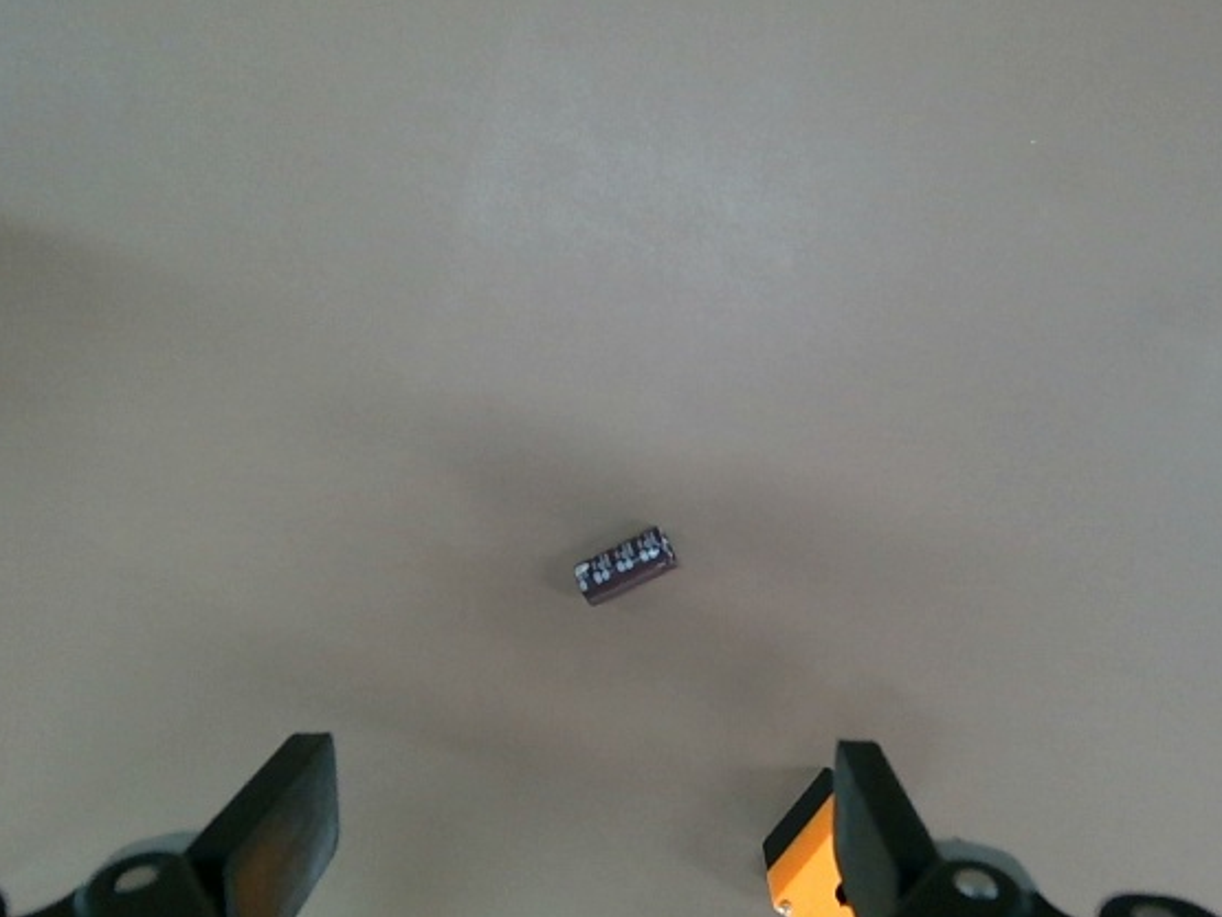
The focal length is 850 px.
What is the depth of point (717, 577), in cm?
56.8
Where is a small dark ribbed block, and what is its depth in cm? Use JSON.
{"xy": [625, 566], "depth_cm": 54.2}
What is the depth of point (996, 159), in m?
0.52
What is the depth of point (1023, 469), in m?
0.55
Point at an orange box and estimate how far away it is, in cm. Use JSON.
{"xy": [801, 882], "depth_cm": 53.6}
